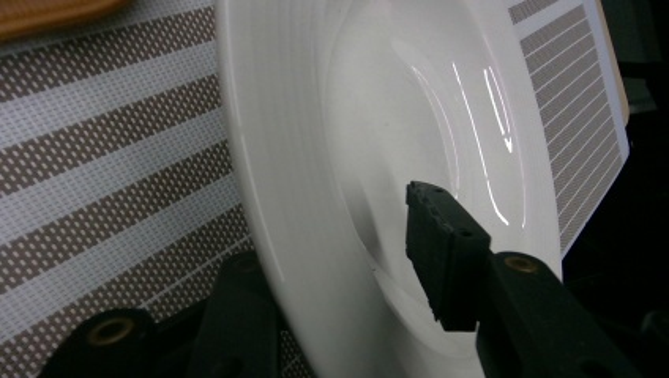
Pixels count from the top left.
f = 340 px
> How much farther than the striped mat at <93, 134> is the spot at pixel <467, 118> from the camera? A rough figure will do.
7cm.
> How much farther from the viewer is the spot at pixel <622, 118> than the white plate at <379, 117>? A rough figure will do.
17cm.
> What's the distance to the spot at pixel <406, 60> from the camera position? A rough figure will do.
16cm.
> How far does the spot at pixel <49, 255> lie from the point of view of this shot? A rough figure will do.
10cm.
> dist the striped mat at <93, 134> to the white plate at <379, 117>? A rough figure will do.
10cm.
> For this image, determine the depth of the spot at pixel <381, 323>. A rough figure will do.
7cm.
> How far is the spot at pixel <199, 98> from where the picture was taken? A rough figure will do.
12cm.
